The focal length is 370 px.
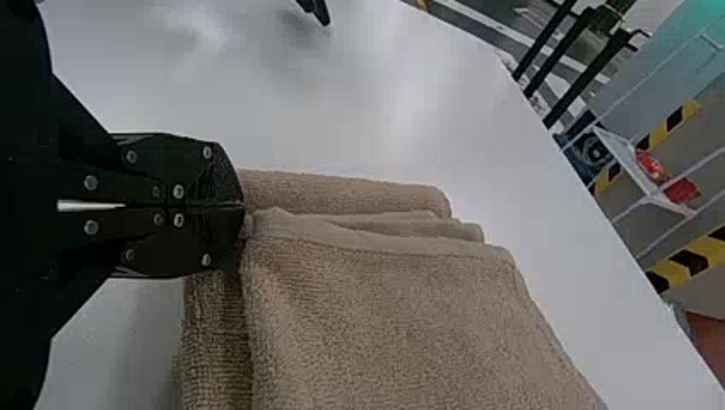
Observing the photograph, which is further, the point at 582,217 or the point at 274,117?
the point at 582,217

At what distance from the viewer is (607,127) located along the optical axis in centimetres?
225.7

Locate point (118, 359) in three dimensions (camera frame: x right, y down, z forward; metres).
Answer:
(-0.106, 0.067, 0.156)

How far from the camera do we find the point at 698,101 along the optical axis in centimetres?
181.5

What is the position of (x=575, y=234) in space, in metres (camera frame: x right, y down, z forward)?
(0.218, 0.033, 0.388)

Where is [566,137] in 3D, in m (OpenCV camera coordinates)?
(1.399, -0.464, 2.598)

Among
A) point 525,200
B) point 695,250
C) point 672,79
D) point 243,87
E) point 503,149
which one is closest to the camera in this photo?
point 243,87

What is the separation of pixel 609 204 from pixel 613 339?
2.189m

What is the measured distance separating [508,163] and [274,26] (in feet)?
1.054

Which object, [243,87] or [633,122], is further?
[633,122]

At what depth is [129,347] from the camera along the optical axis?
0.528 ft

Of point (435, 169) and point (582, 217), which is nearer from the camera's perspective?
point (435, 169)

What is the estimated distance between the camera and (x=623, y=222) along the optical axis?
1.988 metres

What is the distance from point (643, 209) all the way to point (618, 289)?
1961mm

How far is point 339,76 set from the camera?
16.52 inches

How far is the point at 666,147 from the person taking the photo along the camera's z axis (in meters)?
1.913

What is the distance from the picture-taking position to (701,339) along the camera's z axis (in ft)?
6.206

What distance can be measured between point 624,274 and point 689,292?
6.658 ft

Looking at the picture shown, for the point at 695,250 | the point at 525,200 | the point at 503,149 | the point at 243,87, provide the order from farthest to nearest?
the point at 695,250 > the point at 503,149 > the point at 525,200 > the point at 243,87

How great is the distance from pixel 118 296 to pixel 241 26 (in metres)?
0.333

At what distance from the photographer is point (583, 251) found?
0.372 m

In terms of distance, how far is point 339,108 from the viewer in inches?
14.69

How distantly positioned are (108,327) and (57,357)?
0.063 ft
